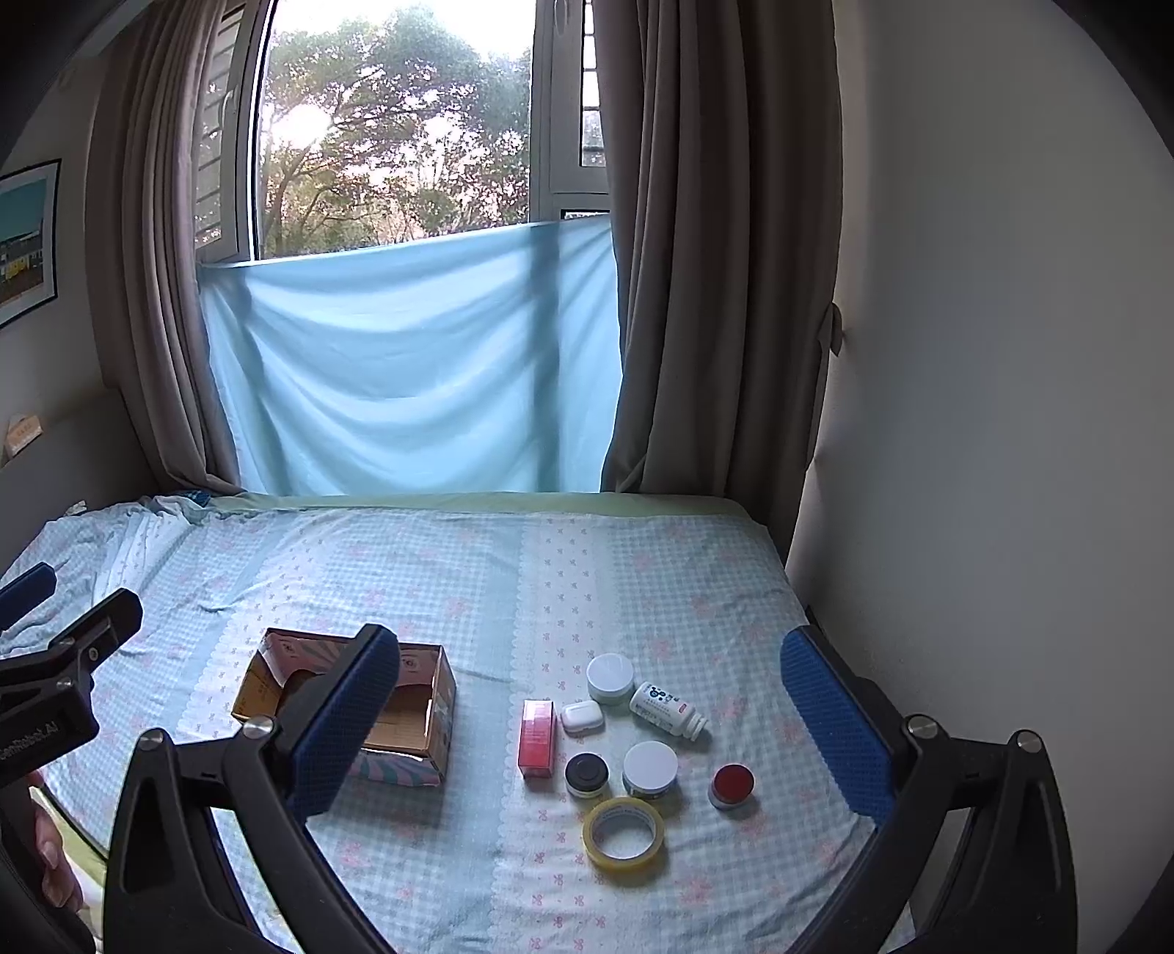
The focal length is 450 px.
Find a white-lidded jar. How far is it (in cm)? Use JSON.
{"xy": [610, 677], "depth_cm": 61.5}
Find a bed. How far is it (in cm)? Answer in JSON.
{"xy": [661, 588], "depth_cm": 81.2}
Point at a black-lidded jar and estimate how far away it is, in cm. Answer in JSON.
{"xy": [585, 775], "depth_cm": 48.6}
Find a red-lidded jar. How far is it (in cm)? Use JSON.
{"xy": [732, 786], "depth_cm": 46.0}
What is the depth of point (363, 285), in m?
0.98
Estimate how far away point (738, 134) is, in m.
0.62
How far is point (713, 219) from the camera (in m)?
0.73
